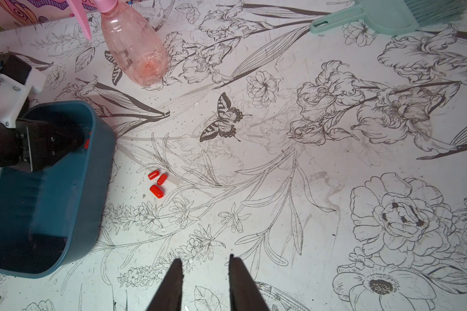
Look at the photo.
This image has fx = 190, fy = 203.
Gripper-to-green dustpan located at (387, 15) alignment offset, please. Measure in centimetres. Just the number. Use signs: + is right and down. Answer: (27.8, -14.9)
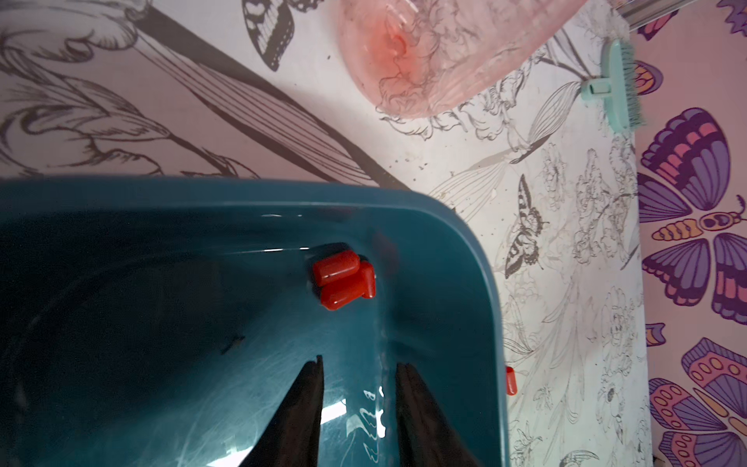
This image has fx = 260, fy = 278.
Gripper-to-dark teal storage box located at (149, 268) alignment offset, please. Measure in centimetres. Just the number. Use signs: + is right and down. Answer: (-7.5, -3.5)
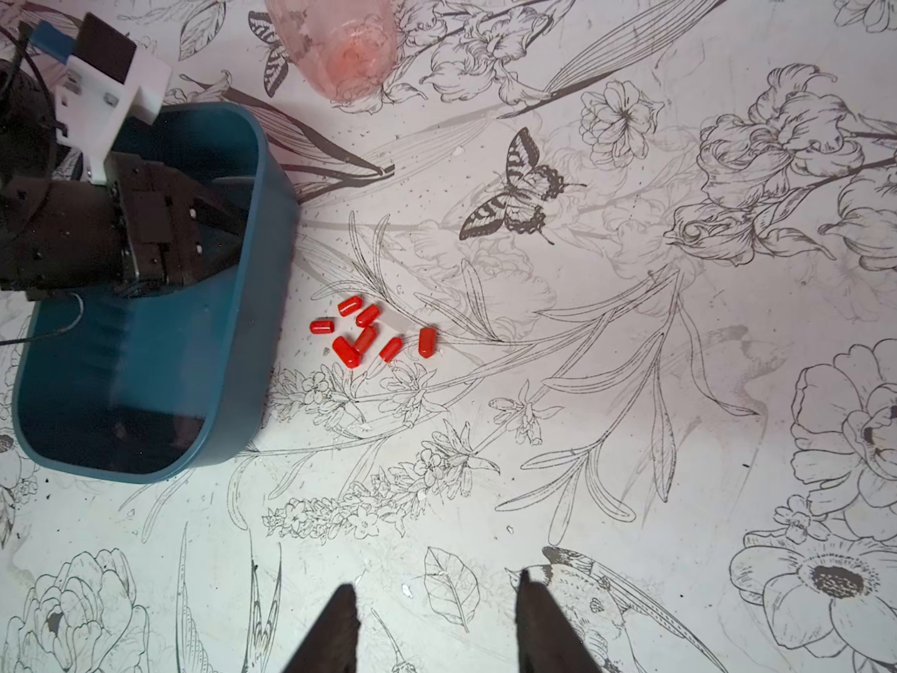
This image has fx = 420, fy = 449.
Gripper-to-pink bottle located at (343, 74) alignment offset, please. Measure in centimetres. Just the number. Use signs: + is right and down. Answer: (-8.0, -13.3)
